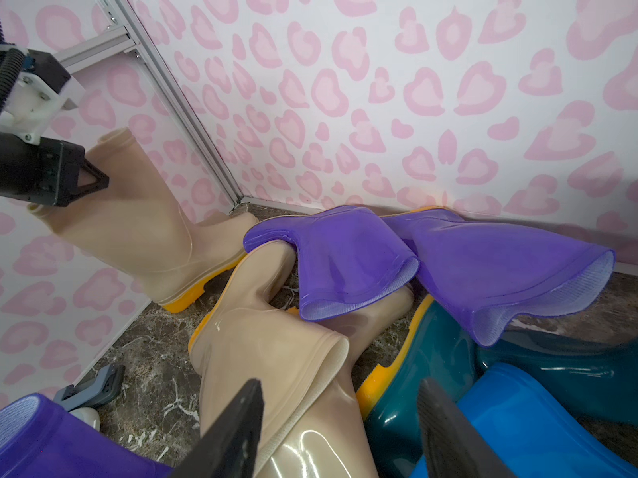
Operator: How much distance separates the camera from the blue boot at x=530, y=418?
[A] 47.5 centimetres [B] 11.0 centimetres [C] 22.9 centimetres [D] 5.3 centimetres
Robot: [C] 22.9 centimetres
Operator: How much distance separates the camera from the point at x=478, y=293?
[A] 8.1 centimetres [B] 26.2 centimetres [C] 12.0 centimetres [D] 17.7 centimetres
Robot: [B] 26.2 centimetres
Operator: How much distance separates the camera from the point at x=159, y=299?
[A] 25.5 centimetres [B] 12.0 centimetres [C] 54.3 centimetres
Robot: [C] 54.3 centimetres
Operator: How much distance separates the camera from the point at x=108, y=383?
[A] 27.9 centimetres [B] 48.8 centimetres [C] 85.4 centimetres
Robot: [B] 48.8 centimetres
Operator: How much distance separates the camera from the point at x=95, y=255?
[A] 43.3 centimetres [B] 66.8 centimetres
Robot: [A] 43.3 centimetres
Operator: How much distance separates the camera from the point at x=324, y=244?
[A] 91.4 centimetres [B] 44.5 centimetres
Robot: [B] 44.5 centimetres
